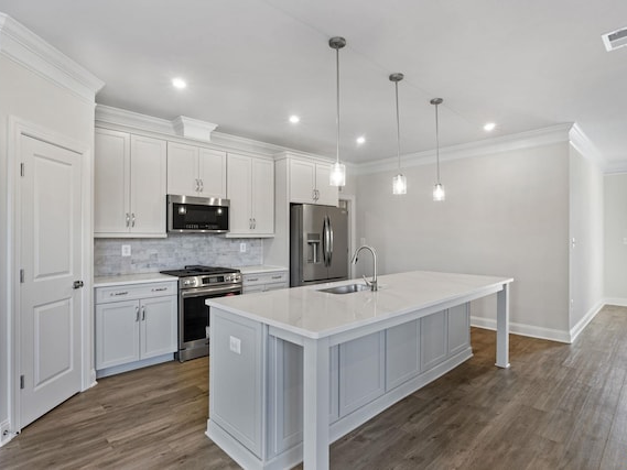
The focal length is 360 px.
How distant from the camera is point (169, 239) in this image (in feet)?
13.9

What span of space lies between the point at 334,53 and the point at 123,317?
2926mm

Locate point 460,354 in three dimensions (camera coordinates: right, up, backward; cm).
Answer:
(148, -121, -360)

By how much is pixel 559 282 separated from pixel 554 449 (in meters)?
2.63

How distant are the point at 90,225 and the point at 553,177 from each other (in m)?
4.96

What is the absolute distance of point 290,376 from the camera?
80.6 inches

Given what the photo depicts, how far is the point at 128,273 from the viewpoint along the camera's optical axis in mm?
3927

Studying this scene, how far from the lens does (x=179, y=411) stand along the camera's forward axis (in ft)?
8.77

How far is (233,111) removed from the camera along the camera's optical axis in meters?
3.69

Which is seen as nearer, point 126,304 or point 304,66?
point 304,66

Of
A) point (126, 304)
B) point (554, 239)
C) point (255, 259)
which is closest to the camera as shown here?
point (126, 304)

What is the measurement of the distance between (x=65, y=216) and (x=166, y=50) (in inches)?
58.2

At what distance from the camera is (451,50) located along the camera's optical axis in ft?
8.12

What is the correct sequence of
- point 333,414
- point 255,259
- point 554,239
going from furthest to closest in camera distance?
1. point 255,259
2. point 554,239
3. point 333,414

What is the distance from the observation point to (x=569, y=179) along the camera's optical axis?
4161 mm

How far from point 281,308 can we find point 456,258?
3.78m

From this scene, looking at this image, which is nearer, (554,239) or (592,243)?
(554,239)

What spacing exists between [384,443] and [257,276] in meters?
2.59

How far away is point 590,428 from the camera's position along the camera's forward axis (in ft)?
7.89

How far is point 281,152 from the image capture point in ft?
16.4

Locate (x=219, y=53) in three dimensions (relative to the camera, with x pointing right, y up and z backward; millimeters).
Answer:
(-661, 1285, -2539)

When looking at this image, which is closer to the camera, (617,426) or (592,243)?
(617,426)

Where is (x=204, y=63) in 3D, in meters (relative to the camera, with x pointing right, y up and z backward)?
(-0.81, 1.28, -2.68)
